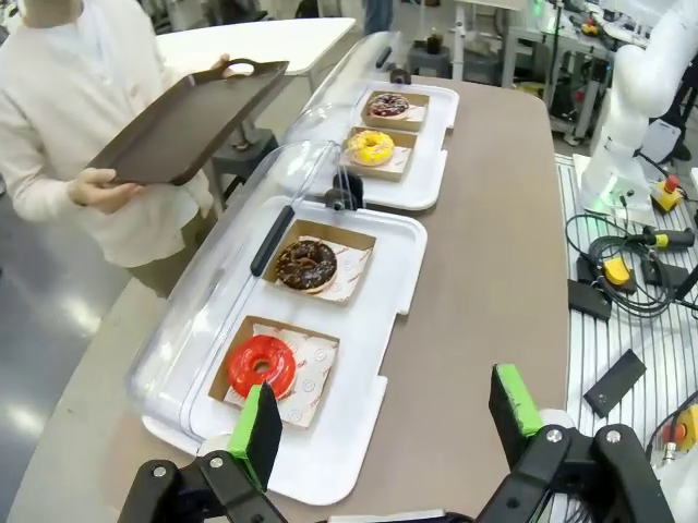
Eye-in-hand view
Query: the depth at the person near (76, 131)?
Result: 0.554 meters.
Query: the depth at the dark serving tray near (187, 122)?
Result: 0.616 meters.
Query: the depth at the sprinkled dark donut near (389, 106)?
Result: 0.841 meters.
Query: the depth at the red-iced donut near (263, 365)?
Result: 0.514 meters.
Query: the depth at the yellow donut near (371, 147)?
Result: 0.759 meters.
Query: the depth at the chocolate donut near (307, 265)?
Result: 0.595 meters.
